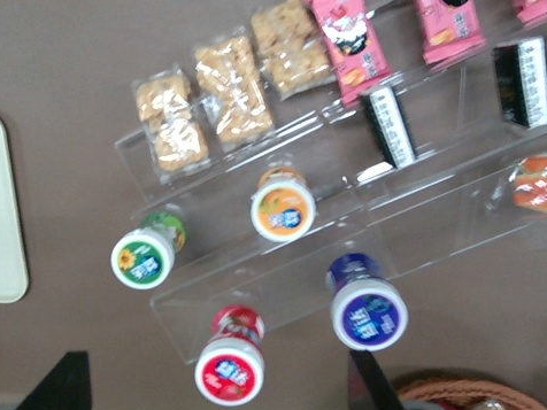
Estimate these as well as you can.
i need the depth for the spot at column 369, row 364 -> 12.6 cm
Let me know the depth of the spot at column 336, row 32. -> 44.5 cm
What's the depth to the spot at column 283, row 141? -> 53.5 cm
Estimate the camera's range to the spot at column 391, row 332. -> 34.4 cm
What depth does the camera see the spot at column 205, row 281 at? -> 58.8 cm
